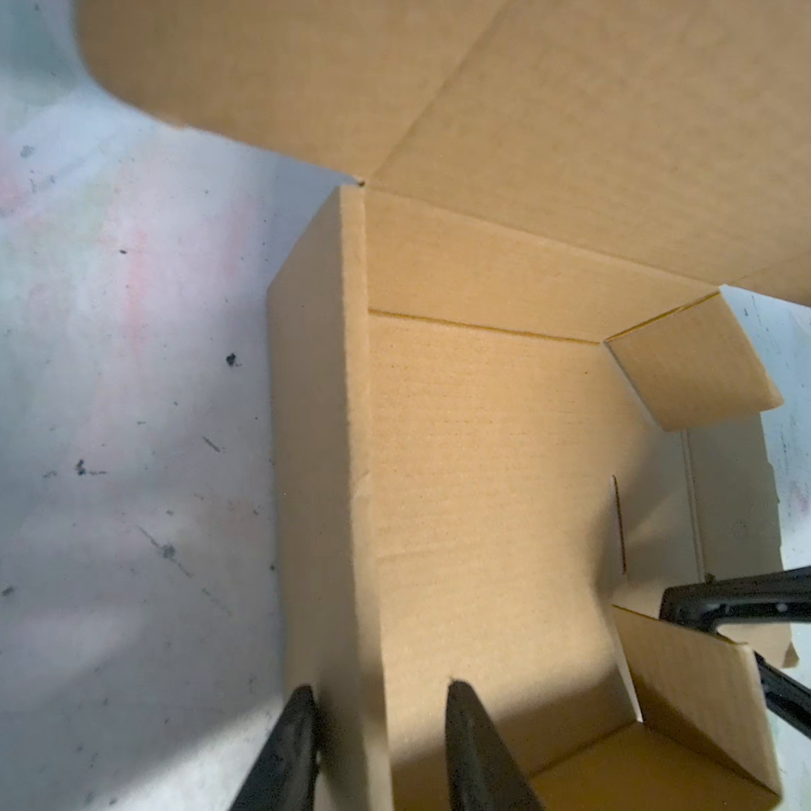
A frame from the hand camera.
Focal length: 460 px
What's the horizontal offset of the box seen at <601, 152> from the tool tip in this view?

Lining my fingers up with the box seen at <601, 152> takes a sideways move of 3.6 cm right.

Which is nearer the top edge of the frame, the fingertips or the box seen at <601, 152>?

The box seen at <601, 152> is nearer the top of the frame than the fingertips.

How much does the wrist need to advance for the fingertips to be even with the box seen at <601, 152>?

The along-axis distance from the fingertips to the box seen at <601, 152> works out to 2.6 cm.

